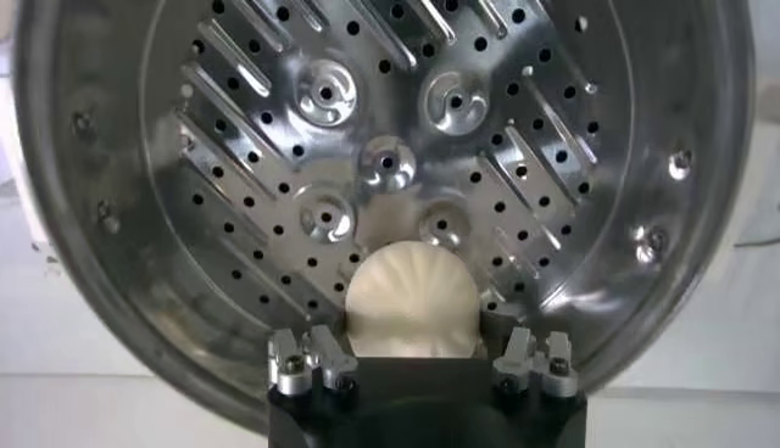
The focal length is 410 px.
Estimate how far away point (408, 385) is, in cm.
14.9
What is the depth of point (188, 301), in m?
0.248
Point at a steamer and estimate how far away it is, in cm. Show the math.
Pixel: (72, 183)
Edge pixels: (42, 216), (730, 216)
Size in the image = 730 − 42 = 688 px
Physical size ≈ 30.1 cm
Depth = focal length × physical size / size in the image = 410 × 30.1 / 688 = 17.9 cm
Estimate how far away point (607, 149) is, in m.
0.229
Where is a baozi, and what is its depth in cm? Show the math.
Pixel: (411, 298)
Edge pixels: (345, 299), (480, 299)
Size in the image = 480 − 345 = 135 px
Physical size ≈ 8.0 cm
Depth = focal length × physical size / size in the image = 410 × 8.0 / 135 = 24.3 cm
